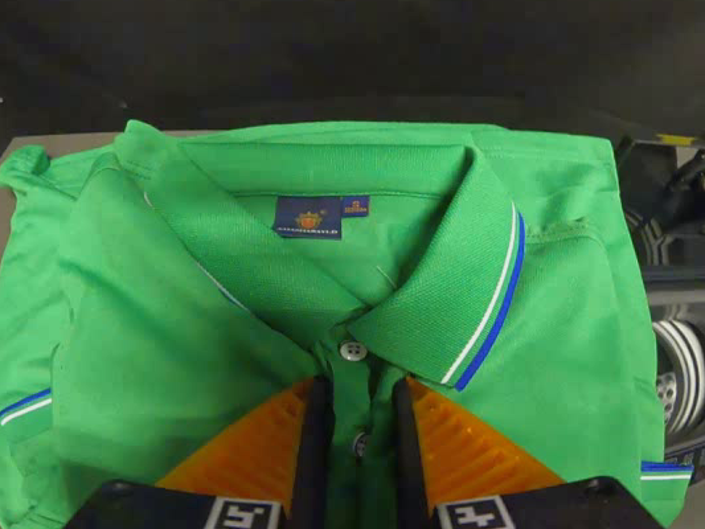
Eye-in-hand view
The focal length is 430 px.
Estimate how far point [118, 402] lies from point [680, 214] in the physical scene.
Approximately 435 mm.
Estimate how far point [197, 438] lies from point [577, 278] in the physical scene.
Approximately 174 mm.
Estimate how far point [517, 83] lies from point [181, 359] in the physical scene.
Approximately 762 mm.
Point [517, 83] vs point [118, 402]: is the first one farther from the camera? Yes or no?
Yes.
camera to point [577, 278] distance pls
Approximately 178 mm.
